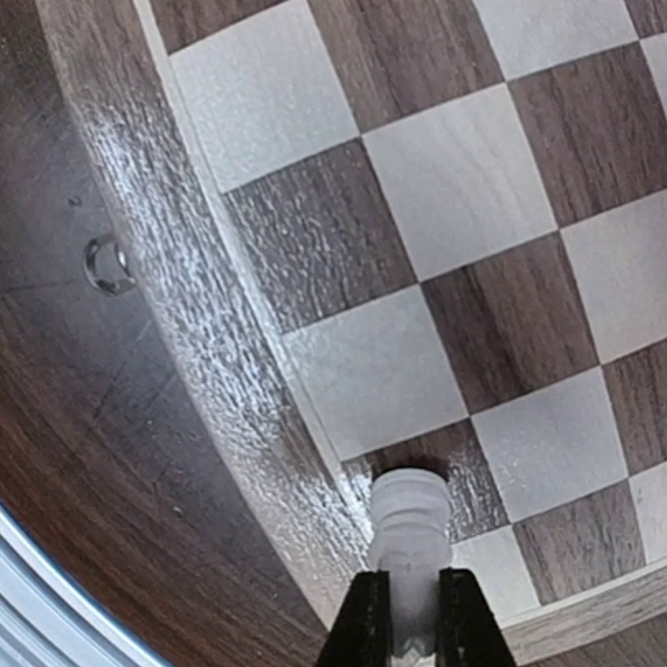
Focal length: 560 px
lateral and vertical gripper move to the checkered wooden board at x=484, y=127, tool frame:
1 cm right; 8 cm up.
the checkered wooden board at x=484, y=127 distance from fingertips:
9 cm.
